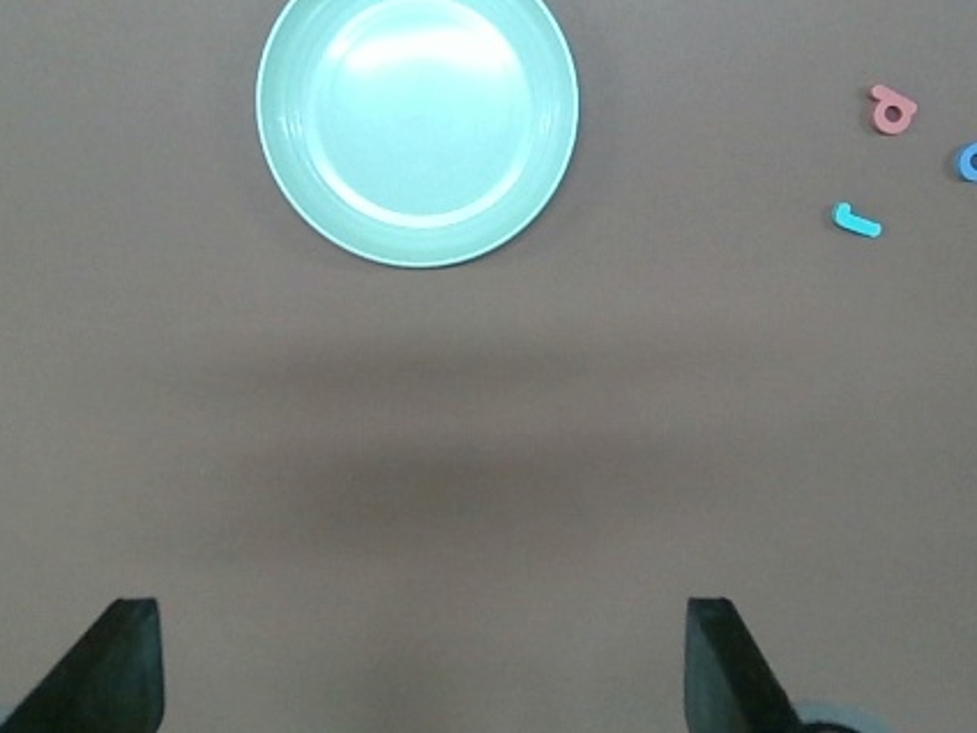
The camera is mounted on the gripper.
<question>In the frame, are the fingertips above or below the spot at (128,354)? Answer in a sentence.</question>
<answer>The fingertips appear below the spot at (128,354) in the frame.</answer>
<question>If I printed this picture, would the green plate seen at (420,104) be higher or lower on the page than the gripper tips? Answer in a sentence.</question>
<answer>In the picture, the green plate seen at (420,104) appears higher than the gripper tips.</answer>
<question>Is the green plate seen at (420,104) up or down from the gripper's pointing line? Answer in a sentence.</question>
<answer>In gripper coordinates, the vertical direction toward the green plate seen at (420,104) is up.</answer>
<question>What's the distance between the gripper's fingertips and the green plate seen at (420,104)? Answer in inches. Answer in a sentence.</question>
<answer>The straight-line distance between the gripper tips and the green plate is 17.2in.</answer>
